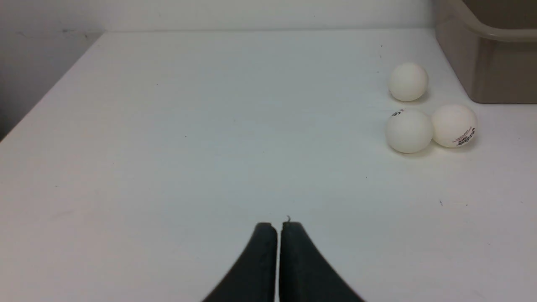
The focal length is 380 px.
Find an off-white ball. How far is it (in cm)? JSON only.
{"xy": [454, 118], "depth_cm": 33.6}
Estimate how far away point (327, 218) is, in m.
0.302
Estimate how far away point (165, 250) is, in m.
0.285
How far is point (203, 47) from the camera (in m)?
0.529
